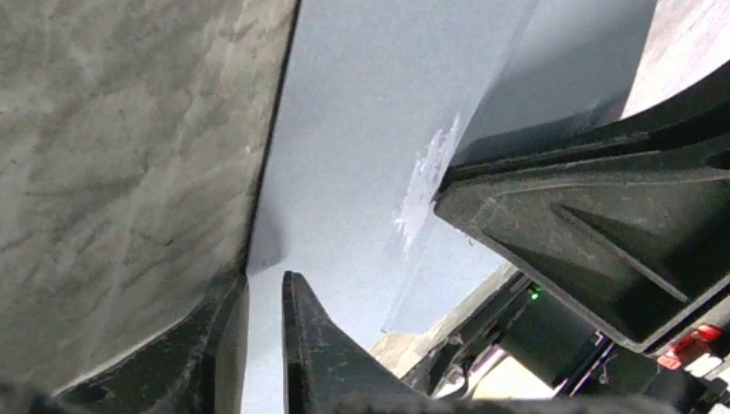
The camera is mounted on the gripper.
distance the surface at column 189, row 307 and the surface at column 83, row 348
(in millimetres) Answer: 28
Please report the distance between the lens and the surface at column 534, row 352. (in millimetres) Answer: 477
How far is the surface at column 190, row 204 from where the picture was taken, in millimetres? Answer: 116
What's the distance to the surface at column 83, row 348 from the camera position, in millimetres? Answer: 116
